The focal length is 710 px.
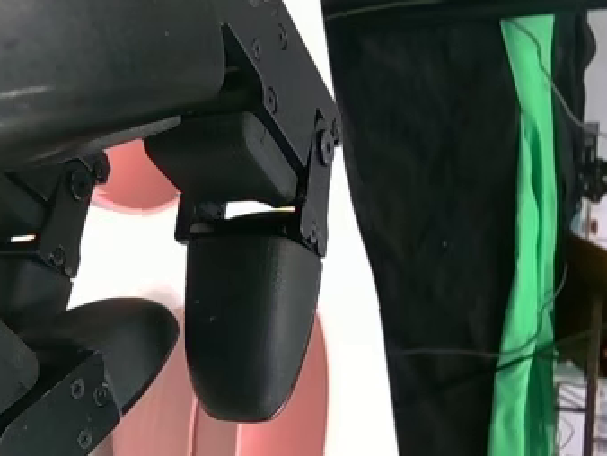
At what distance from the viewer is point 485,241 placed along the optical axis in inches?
37.48

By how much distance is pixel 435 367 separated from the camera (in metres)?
1.061

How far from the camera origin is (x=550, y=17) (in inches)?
34.36

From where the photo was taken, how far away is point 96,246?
28.5 centimetres

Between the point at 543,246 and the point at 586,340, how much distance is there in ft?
0.889

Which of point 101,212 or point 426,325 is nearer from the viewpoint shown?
point 101,212

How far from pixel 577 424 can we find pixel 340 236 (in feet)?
3.513

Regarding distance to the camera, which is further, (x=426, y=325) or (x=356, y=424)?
(x=426, y=325)

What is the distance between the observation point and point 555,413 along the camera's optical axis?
4.082 ft

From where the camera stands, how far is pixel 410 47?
855mm

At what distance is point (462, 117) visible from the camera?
2.900 ft

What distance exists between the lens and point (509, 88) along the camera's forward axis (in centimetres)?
85.8

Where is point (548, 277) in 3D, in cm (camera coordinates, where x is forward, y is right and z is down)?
(108.2, 35.9, 7.4)

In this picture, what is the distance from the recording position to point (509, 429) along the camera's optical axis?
1.072m

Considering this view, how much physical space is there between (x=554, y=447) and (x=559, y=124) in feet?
1.840

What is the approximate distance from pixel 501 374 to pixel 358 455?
466 millimetres

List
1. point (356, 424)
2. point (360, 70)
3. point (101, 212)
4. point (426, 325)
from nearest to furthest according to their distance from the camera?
point (101, 212) → point (356, 424) → point (360, 70) → point (426, 325)

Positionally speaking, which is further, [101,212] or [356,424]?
[356,424]

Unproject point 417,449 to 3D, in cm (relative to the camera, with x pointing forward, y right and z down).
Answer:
(114.7, 18.3, 35.9)

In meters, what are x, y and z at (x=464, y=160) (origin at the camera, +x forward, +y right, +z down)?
(0.909, 0.196, -0.082)

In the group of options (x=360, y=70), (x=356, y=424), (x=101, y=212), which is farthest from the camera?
(x=360, y=70)

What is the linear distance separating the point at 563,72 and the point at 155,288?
0.968 m

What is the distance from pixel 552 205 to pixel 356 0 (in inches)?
16.22
